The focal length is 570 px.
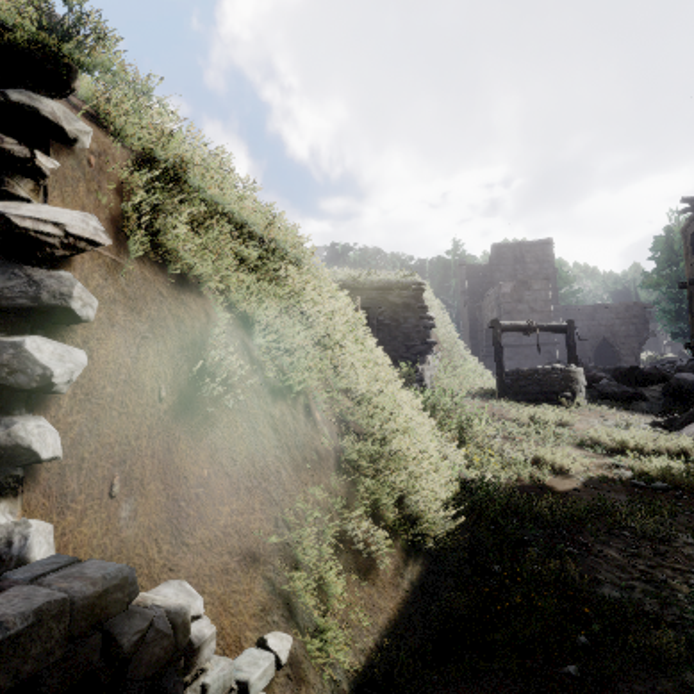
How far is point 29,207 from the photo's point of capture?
197 cm

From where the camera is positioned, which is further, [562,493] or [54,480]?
[562,493]

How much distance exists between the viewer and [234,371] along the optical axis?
10.2ft

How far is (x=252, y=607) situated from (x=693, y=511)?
19.3 feet

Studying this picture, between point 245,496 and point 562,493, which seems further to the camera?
point 562,493

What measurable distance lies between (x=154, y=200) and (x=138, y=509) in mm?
1487

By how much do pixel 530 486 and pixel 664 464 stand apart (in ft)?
6.63

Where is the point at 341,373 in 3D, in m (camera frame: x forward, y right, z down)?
(4.53, -0.05, 0.20)

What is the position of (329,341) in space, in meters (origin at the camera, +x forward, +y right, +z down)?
(4.31, -0.14, -0.05)

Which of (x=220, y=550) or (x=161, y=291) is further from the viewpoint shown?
(x=161, y=291)

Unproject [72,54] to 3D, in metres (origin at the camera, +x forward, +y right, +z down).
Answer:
(2.21, -1.13, -1.20)

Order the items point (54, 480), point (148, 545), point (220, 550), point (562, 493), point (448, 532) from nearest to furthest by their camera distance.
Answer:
point (54, 480), point (148, 545), point (220, 550), point (448, 532), point (562, 493)

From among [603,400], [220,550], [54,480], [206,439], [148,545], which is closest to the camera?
[54,480]

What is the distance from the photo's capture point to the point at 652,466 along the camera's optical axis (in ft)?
25.0

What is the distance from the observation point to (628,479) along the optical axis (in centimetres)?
772

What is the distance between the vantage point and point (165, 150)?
125 inches

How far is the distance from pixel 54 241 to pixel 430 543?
3052 mm

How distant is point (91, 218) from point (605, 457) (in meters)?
8.30

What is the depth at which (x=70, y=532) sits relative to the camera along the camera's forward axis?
1981 mm

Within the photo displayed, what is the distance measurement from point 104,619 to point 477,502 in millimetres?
4522

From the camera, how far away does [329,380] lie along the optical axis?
4180 mm

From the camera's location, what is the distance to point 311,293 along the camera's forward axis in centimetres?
429

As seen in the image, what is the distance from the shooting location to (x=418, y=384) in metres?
13.1
